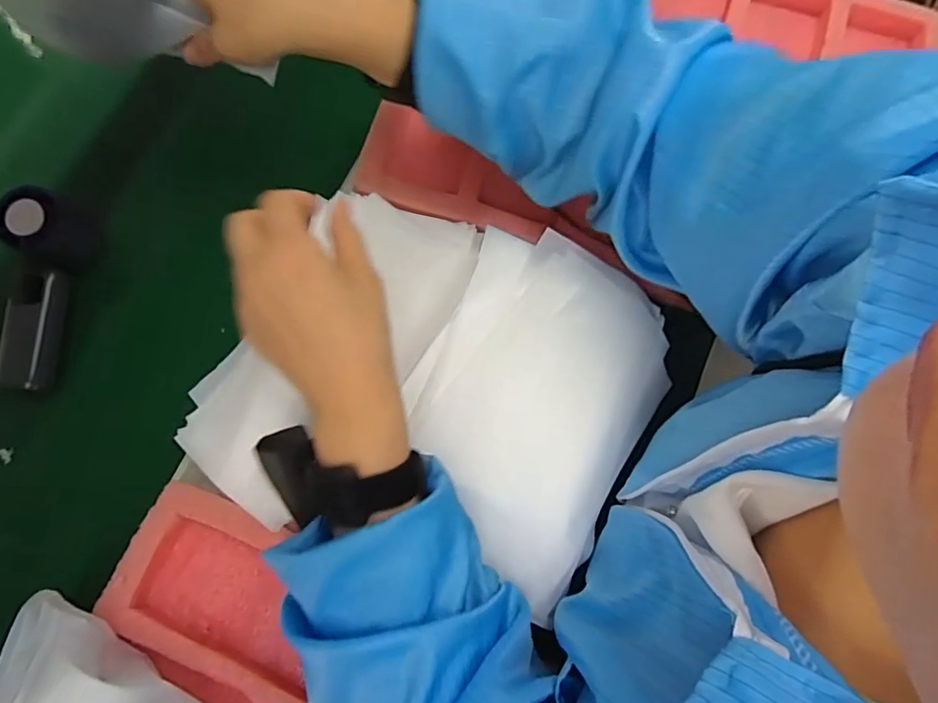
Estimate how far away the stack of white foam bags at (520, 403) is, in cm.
38.4
